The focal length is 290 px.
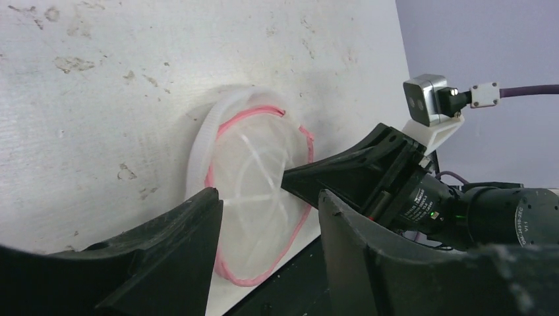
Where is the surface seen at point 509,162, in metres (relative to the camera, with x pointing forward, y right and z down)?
(0.606, 0.499, 0.001)

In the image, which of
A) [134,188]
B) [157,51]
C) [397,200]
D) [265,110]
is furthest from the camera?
[265,110]

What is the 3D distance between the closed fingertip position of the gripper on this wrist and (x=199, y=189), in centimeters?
7.9

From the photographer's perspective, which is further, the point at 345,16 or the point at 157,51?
the point at 345,16

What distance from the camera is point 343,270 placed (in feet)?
0.29

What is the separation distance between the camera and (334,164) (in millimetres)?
268

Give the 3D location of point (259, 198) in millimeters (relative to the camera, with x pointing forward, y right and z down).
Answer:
(254, -16, 33)

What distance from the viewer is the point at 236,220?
0.23 m

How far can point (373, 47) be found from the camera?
0.52 meters

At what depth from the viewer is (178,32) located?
244 millimetres

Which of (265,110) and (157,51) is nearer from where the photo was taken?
(157,51)

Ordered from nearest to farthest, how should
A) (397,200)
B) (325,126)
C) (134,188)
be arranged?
(134,188) → (397,200) → (325,126)

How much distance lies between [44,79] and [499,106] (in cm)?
73.6

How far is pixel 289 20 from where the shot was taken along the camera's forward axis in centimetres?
35.2

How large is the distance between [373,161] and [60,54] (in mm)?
250

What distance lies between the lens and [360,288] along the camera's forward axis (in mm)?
70

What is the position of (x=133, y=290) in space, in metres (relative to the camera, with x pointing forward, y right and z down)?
(0.062, -0.032, 0.028)

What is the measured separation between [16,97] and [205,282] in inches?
6.28

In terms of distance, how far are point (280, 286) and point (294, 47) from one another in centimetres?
28.3

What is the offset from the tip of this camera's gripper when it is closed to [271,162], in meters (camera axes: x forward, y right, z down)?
(0.125, -0.001, -0.016)

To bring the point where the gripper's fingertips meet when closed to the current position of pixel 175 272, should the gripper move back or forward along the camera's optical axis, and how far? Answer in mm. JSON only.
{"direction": "back", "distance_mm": 63}

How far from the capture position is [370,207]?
0.26 metres

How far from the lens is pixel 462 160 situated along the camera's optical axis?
66.8 centimetres

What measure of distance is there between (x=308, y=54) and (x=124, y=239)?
1.137ft

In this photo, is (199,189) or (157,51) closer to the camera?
(199,189)

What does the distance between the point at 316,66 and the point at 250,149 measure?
191mm

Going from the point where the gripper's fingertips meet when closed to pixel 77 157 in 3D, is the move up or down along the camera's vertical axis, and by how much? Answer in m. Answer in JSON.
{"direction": "up", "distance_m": 0.020}
